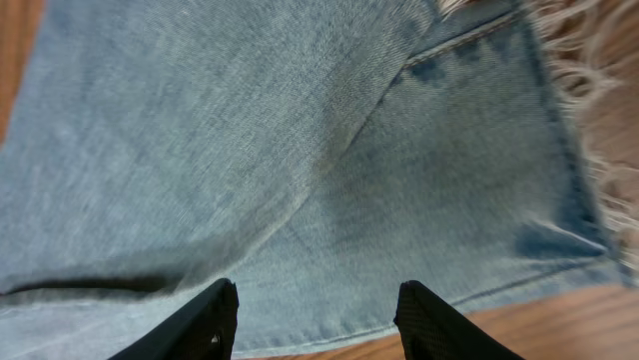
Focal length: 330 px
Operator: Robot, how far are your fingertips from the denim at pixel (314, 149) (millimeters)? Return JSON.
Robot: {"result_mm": 72}
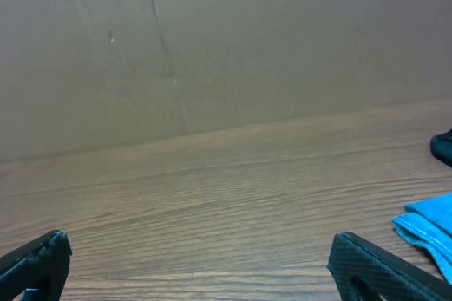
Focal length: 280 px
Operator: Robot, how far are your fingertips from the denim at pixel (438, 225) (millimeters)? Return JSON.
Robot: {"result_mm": 293}
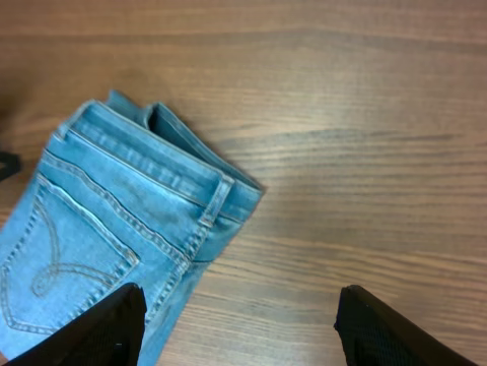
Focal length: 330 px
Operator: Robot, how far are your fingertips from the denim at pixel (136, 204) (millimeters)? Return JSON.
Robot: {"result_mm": 281}
